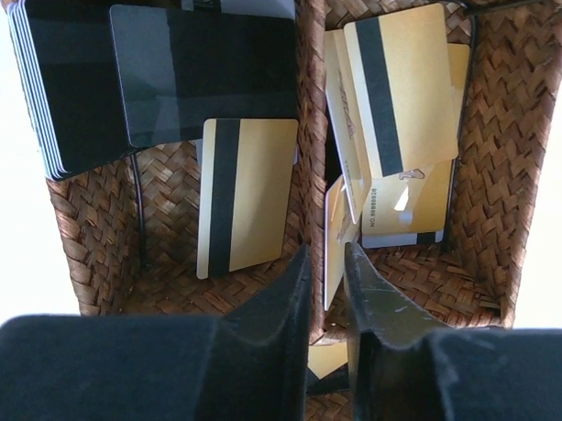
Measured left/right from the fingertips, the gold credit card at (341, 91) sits 0.6 centimeters to the right.
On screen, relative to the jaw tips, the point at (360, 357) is lower.
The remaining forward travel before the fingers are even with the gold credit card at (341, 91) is 9.7 centimeters.
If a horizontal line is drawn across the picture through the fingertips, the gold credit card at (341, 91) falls above it.
